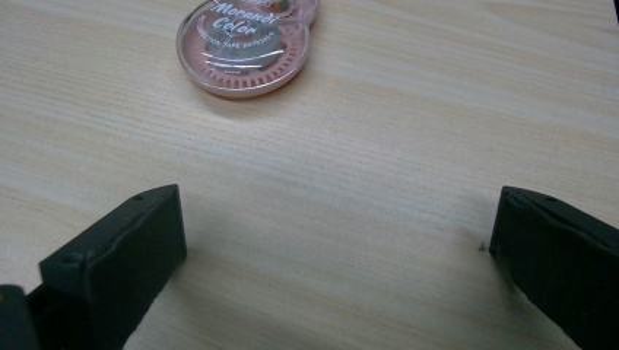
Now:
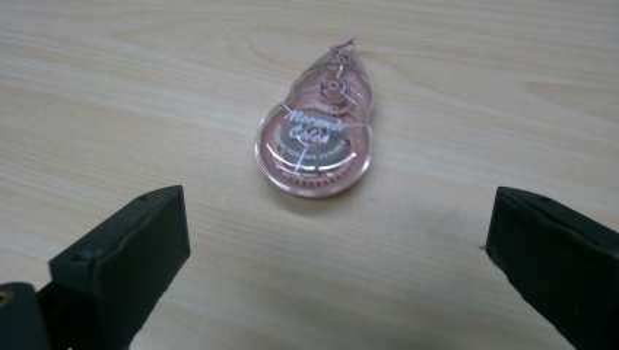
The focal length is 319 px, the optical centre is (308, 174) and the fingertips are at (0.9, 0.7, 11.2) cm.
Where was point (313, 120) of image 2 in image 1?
[242, 13]
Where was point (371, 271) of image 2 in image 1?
[293, 174]
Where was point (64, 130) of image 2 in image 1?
out of view
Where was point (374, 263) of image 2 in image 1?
[298, 165]
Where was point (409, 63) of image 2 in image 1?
out of view
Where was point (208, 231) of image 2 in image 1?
[115, 130]
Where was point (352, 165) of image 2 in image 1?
[285, 66]
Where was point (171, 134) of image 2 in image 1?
[89, 35]
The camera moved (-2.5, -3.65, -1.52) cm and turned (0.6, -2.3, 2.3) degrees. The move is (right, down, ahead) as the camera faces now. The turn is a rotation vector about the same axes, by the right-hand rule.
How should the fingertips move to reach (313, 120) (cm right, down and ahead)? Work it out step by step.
Same point in image 1: (242, 13)
Lens distortion: small
Without the rotation = (242, 13) rotated by (-0.6, 2.3, -2.3) degrees = (249, 21)
Disparity in y = 21 − 120 = -99 px
Pixels from centre = 21 − 174 = -153 px
Depth = (focal length × move down − pixels from centre × move ahead) / disparity = (319 × (-3.65) − (-153) × (-1.52)) / (-99) = (-1164.35 − 232.56) / (-99) = -1396.91 / (-99) = 14.1 cm
Right of the camera = (x − centre x) × depth / focal length = (313 − 308) × 14.1 / 319 = 0.2 cm
Down from the camera = (y − centre y) × depth / focal length = (120 − 174) × 14.1 / 319 = -2.4 cm
From the fingertips = (right, down, depth) − fingertips = (0.2, -2.4, 14.1) − (0.9, 0.7, 11.2) = (-0.7, -3.1, 2.9) cm
Between the fingers? no
